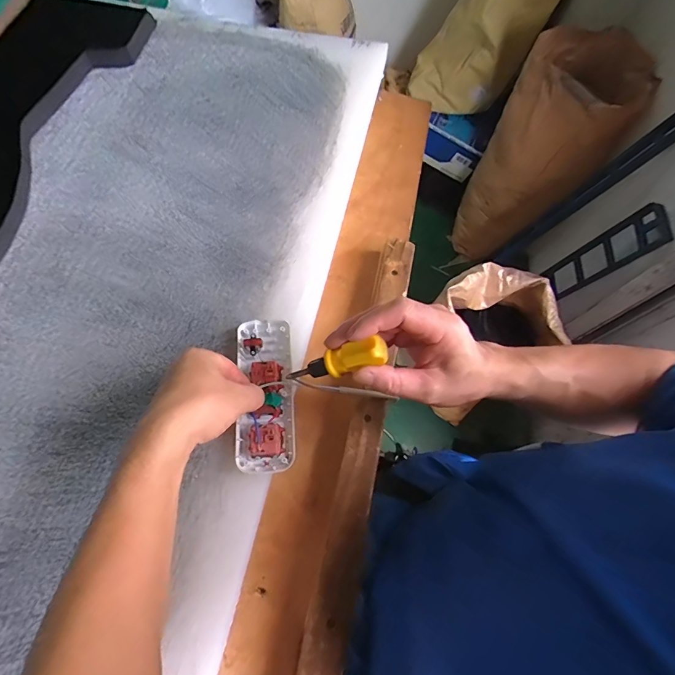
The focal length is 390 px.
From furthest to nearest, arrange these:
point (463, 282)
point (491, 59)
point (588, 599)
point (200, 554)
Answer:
point (491, 59) > point (463, 282) > point (200, 554) > point (588, 599)

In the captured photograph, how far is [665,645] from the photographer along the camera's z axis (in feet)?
0.53

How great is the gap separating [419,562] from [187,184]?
52.0cm

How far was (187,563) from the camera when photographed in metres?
0.35

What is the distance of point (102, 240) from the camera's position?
18.92 inches

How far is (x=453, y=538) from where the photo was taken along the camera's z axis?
30.6cm

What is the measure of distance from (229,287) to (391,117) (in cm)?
43.1

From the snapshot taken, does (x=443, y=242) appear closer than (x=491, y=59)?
No

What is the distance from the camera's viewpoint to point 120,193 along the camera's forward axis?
509 mm

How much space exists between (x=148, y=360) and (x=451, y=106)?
66.11 inches

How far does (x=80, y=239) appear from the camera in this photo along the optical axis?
480 millimetres

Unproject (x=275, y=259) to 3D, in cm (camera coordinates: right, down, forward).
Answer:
(-7.8, -9.7, 48.0)

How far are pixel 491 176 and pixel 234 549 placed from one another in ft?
5.12

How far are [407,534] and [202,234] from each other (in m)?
0.42

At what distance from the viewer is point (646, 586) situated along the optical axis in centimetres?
18.2

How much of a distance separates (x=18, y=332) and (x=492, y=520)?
0.52m

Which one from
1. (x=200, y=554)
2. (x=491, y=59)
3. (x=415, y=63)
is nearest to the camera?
(x=200, y=554)

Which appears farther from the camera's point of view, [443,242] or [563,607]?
[443,242]

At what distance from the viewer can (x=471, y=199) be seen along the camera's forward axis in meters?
1.63

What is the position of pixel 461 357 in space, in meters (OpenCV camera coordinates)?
(0.093, 0.015, 0.296)

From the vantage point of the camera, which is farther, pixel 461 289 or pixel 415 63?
pixel 415 63

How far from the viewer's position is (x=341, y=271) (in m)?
0.54

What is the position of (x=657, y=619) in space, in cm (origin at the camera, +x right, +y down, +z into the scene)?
(13.4, 11.8, 16.9)
